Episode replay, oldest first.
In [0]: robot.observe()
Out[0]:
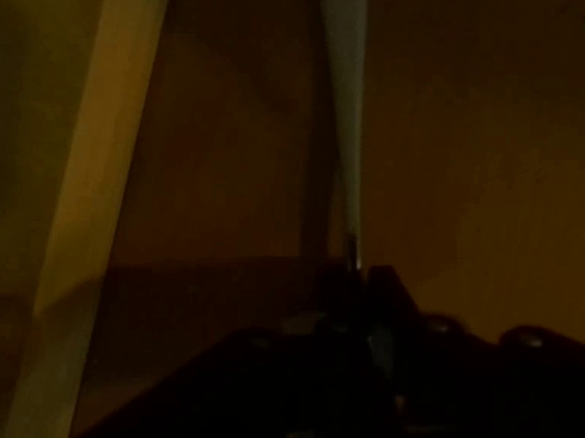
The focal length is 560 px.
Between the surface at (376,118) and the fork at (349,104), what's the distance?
Close to 1.1 cm.

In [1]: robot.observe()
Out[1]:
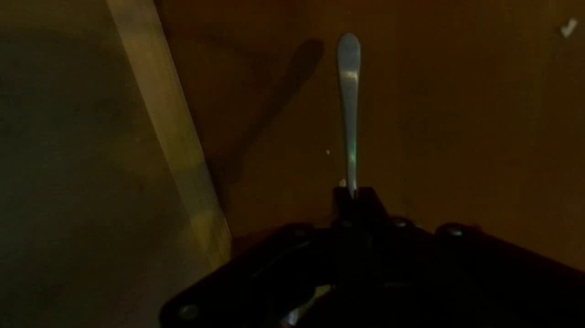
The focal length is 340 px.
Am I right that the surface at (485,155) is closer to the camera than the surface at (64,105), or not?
No.

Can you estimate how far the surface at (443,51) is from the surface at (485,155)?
7.8 cm

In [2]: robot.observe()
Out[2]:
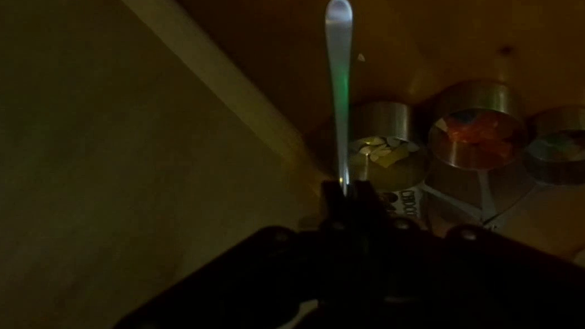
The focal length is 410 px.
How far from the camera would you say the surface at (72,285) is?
It's roughly 26.5 cm from the lens.

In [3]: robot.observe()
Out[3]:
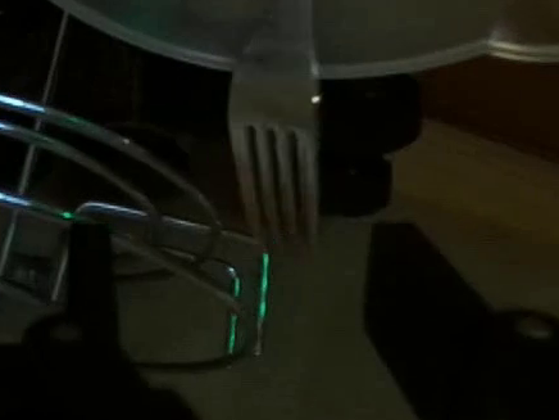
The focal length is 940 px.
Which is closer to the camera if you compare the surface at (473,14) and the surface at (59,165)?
The closer one is the surface at (473,14).

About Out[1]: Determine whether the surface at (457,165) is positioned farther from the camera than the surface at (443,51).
Yes.

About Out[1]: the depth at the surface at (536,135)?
It's roughly 21.4 cm from the lens.

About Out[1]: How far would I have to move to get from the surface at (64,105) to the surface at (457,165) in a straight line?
Straight line: 23.8 cm.

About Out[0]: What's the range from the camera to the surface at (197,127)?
Maybe 18.4 cm.

